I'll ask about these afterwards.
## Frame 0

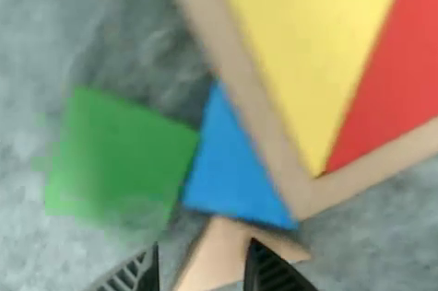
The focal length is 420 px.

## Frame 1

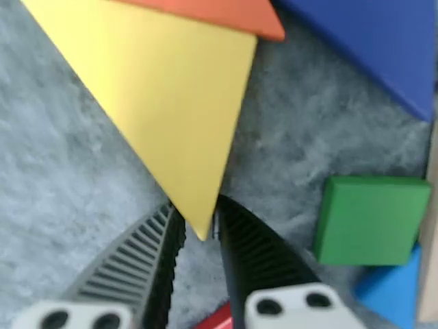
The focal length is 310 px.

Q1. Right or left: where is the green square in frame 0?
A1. left

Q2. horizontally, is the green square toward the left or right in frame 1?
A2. right

